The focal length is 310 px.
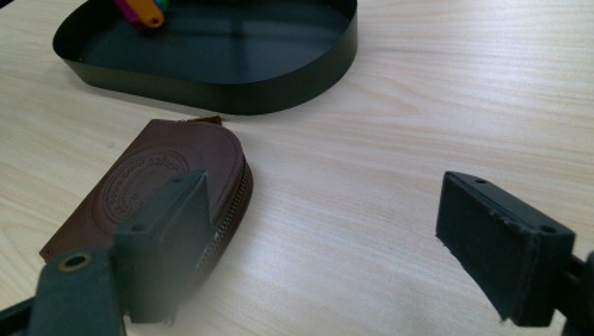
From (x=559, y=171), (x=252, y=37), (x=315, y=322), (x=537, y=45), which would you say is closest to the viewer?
(x=315, y=322)

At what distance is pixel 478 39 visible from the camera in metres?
0.22

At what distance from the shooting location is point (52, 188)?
21.5 centimetres

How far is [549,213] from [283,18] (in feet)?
0.82

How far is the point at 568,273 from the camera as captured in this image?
0.209 ft

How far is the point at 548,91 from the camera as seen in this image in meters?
0.19

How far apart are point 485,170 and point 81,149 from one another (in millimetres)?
277

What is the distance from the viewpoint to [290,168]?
0.617ft

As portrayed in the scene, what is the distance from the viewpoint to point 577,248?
135 mm

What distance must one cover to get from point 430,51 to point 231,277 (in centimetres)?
20.9

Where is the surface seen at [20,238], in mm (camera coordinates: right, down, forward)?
(-177, 45, 193)

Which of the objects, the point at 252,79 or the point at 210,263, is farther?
the point at 252,79

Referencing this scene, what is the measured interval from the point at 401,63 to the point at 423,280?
155 mm

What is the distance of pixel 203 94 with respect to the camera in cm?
21.6

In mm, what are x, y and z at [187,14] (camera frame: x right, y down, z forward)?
(-117, -164, 325)

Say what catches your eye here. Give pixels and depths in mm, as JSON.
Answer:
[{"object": "brown zip pouch", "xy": [139, 174], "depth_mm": 171}, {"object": "wooden table", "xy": [420, 111], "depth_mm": 195}]

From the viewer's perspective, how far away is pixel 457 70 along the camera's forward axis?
8.27 inches

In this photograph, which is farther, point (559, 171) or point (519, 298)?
point (559, 171)
